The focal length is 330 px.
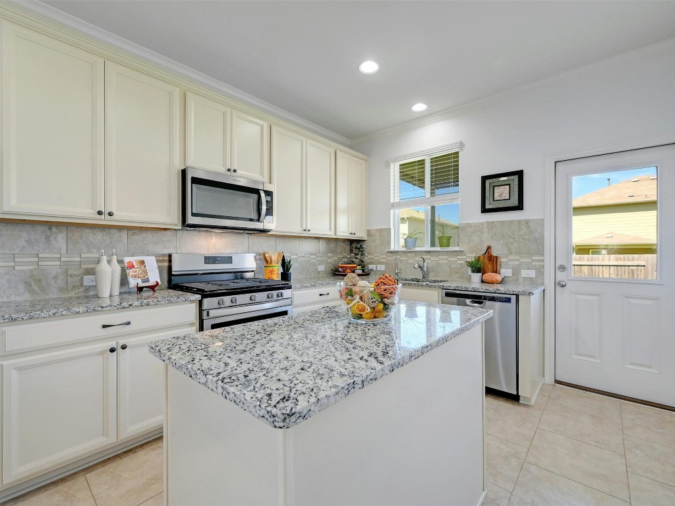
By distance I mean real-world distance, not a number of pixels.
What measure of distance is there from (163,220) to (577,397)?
11.3 ft

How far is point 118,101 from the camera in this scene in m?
2.17

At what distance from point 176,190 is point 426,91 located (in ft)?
7.67

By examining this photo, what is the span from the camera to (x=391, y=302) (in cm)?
122

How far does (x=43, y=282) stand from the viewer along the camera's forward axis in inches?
83.4

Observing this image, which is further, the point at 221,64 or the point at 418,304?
the point at 221,64

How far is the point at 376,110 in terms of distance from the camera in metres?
3.42

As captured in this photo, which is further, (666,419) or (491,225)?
(491,225)

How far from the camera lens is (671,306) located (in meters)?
2.30

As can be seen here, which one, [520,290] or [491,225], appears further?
[491,225]

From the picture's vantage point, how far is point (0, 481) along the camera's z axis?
159 cm

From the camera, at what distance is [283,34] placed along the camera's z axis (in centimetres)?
229

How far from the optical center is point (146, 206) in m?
2.30

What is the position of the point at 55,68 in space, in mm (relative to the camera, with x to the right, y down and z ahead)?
(-1611, -1057, 1944)

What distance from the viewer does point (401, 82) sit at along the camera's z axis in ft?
9.36

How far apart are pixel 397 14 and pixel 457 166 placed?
1.76 meters

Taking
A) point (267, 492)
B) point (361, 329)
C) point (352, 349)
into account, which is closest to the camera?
point (267, 492)

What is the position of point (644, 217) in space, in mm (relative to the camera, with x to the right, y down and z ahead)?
(2380, -271, 2412)

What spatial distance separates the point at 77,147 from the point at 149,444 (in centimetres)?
186

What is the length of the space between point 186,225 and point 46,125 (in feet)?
3.05

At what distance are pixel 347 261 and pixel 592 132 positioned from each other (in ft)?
9.21

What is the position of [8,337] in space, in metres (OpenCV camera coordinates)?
(-1.53, 0.40, 1.59)

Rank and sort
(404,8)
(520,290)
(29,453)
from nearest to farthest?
(29,453)
(404,8)
(520,290)
